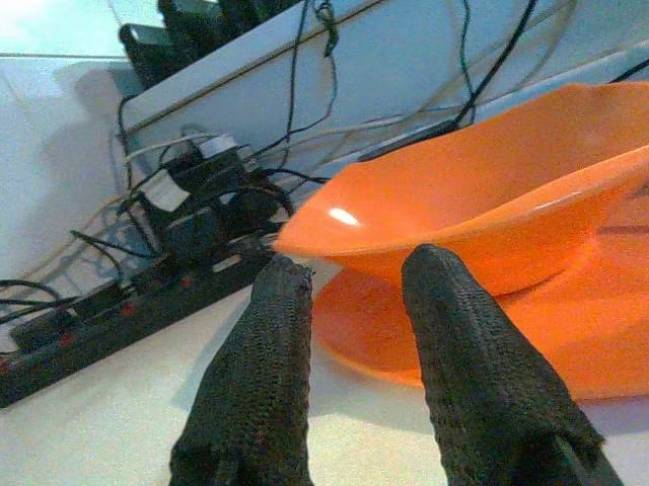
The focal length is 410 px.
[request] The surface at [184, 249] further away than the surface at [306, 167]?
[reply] nope
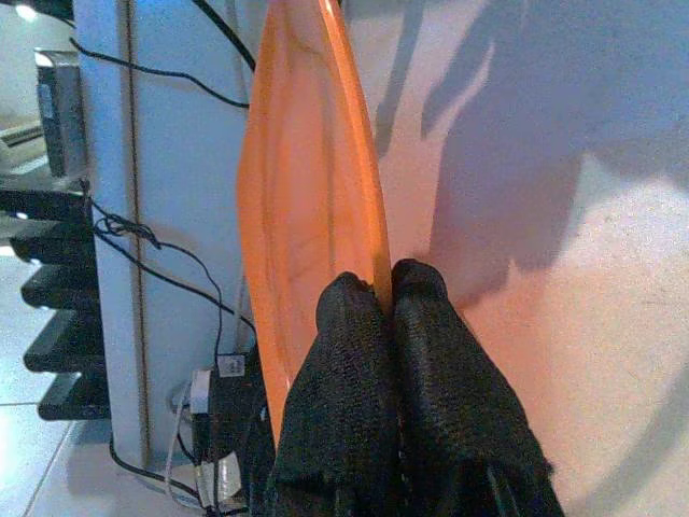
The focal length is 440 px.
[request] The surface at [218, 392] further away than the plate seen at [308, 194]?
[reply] yep
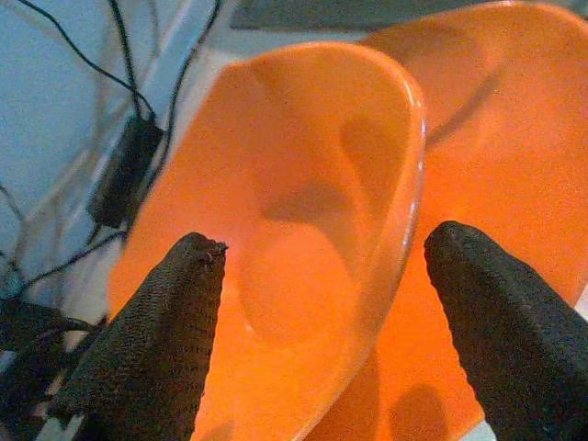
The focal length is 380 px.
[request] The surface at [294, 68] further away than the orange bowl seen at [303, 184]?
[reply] nope
